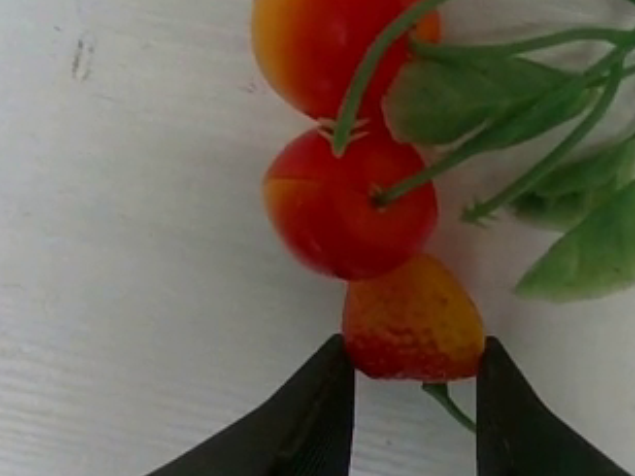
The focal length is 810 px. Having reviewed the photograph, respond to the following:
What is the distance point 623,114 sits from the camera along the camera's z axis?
0.115m

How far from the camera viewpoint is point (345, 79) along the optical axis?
4.20 inches

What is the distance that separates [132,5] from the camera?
0.121 m

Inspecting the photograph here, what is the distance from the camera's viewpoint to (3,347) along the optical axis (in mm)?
164

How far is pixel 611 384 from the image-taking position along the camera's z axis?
144mm

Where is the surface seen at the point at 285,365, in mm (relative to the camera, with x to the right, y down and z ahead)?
(-6, 24, 155)

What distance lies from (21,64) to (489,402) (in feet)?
0.281

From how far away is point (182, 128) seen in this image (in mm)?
131

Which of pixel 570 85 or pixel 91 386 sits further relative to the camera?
pixel 91 386

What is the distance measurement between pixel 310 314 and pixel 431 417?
3.3cm

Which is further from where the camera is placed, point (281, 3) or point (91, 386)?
point (91, 386)

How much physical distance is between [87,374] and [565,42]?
110mm

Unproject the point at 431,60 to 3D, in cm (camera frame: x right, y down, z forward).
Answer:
(1.5, -2.4, 10.7)

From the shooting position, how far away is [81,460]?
0.589 feet

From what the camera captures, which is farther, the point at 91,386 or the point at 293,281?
the point at 91,386

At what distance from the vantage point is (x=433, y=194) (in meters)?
0.121

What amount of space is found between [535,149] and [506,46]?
0.057ft

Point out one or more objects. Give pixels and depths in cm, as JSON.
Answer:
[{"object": "berry sprig", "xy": [345, 202], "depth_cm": 11.5}]
